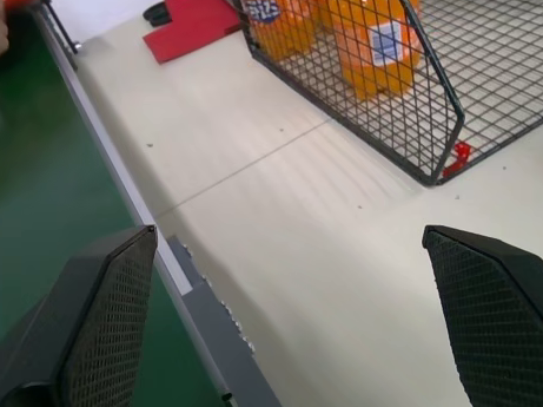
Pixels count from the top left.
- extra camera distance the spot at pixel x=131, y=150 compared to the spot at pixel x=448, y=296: 29.4 cm
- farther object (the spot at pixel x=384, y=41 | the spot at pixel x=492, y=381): the spot at pixel x=384, y=41
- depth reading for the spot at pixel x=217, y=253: 29.0 cm
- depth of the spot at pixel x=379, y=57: 32.2 cm
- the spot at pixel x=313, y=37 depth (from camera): 41.5 cm
